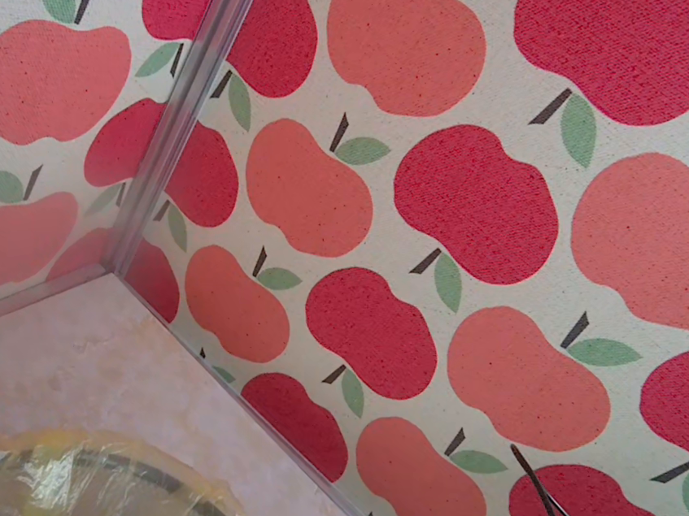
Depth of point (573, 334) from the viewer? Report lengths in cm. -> The depth is 64.0 cm.
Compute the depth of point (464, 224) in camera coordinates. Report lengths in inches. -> Approximately 25.5 in.
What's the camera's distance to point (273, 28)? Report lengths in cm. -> It's roughly 67.3 cm from the lens.
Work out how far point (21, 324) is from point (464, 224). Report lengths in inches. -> Close to 21.3 in.
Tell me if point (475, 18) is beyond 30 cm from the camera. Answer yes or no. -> Yes.
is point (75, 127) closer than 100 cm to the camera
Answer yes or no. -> Yes.
